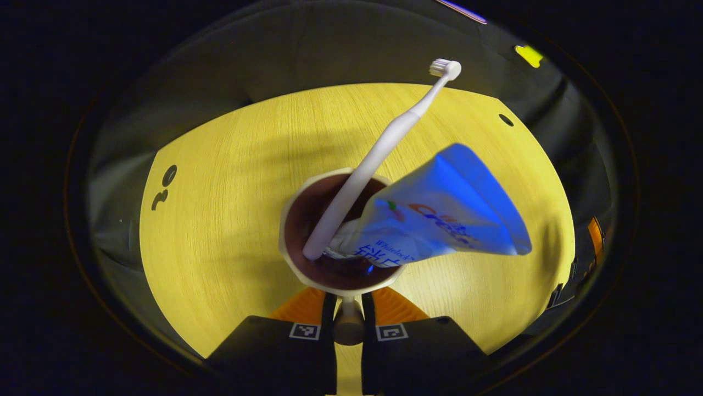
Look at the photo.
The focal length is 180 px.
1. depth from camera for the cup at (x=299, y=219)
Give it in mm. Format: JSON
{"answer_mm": 98}
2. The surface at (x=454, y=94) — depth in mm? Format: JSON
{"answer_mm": 306}
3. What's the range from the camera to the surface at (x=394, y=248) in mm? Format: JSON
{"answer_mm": 72}
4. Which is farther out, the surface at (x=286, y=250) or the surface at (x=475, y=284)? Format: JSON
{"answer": "surface at (x=475, y=284)"}
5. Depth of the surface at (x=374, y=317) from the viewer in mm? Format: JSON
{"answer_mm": 73}
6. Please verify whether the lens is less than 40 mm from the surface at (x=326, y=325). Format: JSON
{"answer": false}
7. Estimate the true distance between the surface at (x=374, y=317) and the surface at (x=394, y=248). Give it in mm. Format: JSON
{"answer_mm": 46}
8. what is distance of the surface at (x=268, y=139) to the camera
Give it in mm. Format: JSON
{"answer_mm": 235}
